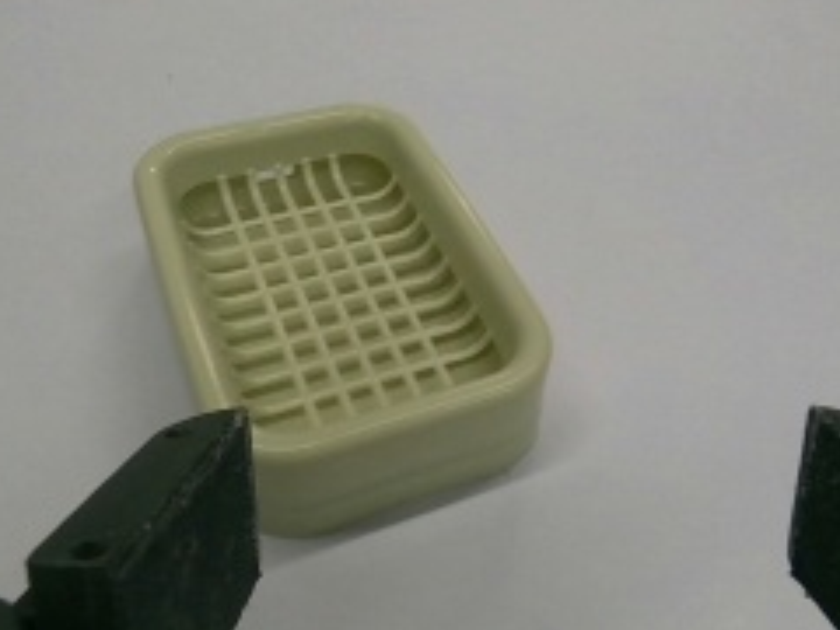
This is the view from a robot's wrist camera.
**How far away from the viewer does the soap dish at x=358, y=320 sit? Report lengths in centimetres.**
roughly 20.4cm

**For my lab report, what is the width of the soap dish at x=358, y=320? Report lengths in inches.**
roughly 3.3in

